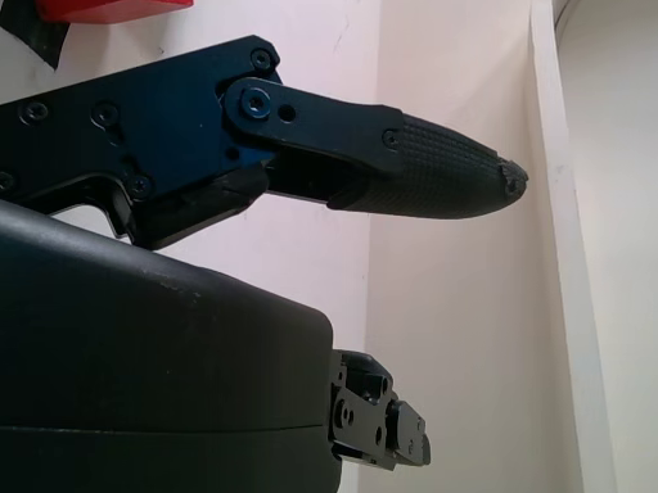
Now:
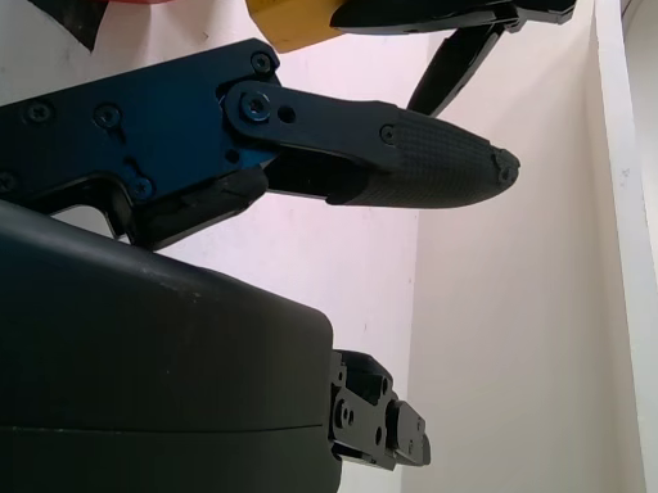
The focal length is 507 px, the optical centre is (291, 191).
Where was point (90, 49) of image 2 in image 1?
[54, 67]
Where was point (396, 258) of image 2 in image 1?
[354, 255]
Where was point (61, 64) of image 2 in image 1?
[27, 81]
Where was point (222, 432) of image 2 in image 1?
on the gripper
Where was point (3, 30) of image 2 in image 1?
out of view
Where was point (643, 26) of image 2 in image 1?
[576, 31]
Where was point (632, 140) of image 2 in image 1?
[565, 138]
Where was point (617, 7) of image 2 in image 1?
[550, 16]
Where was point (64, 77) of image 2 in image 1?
[32, 94]
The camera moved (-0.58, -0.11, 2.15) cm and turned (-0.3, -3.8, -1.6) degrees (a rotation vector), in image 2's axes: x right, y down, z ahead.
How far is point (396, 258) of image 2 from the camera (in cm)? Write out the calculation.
Match in image 1: (354, 255)
Lens distortion: small
With the camera's turn undone = (354, 255) rotated by (0.3, 3.8, 1.6) degrees = (387, 255)
Parallax in x = 387 − 396 = -9 px, too small to triangulate
Depth by eye ≈ 49.7 cm
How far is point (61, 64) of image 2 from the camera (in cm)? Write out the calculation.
Match in image 1: (27, 81)
Lens distortion: small
With the camera's turn undone = (27, 81) rotated by (0.3, 3.8, 1.6) degrees = (71, 75)
Parallax in y = 75 − 64 = 11 px
Pixels from centre = 75 − 191 = -116 px
Depth = (focal length × move down − pixels from centre × move ahead) ÷ parallax = (507 × (-0.11) − (-116) × 2.15) ÷ 11 = (-55.77 − (-249.4)) ÷ 11 = 193.63 ÷ 11 = 17.6 cm
